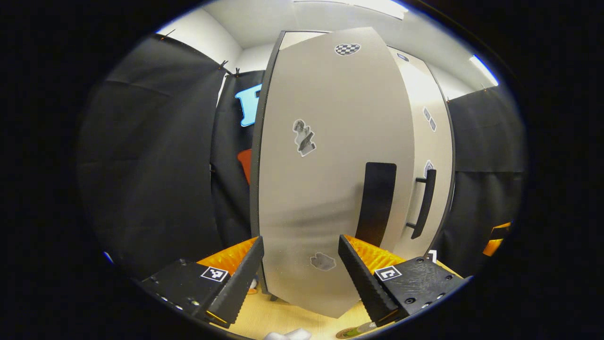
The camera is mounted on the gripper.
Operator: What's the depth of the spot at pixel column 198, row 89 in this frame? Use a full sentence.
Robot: The depth of the spot at pixel column 198, row 89 is 59.2 centimetres.
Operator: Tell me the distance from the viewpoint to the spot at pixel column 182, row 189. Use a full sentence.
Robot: Looking through the camera, the spot at pixel column 182, row 189 is about 60.9 centimetres away.
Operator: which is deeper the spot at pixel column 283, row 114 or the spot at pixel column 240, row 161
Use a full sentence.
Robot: Between the spot at pixel column 283, row 114 and the spot at pixel column 240, row 161, the more distant from the lens is the spot at pixel column 240, row 161.
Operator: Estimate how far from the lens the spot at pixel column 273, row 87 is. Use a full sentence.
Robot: The spot at pixel column 273, row 87 has a depth from the camera of 26.6 centimetres.
